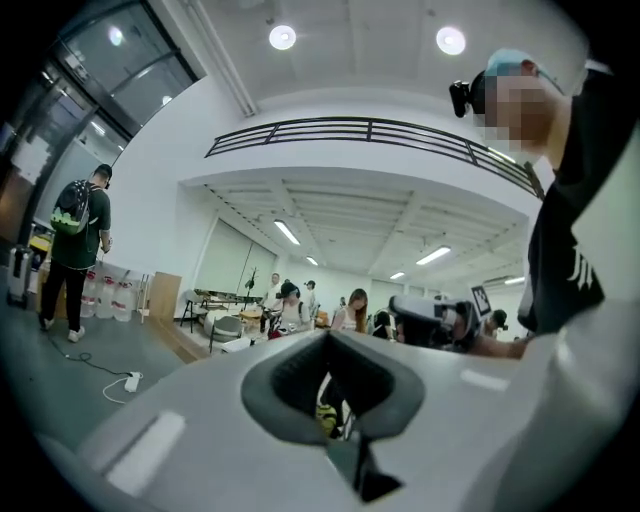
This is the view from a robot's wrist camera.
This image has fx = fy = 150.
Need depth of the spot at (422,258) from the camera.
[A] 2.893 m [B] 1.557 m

[A]

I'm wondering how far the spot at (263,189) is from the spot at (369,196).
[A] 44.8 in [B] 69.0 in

[B]

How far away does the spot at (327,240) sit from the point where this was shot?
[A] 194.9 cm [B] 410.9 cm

[B]

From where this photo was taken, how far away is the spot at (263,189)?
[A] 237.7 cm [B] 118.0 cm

[A]

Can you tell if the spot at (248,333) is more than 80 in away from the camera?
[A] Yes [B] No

[A]

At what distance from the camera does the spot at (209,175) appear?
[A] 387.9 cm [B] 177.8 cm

[B]

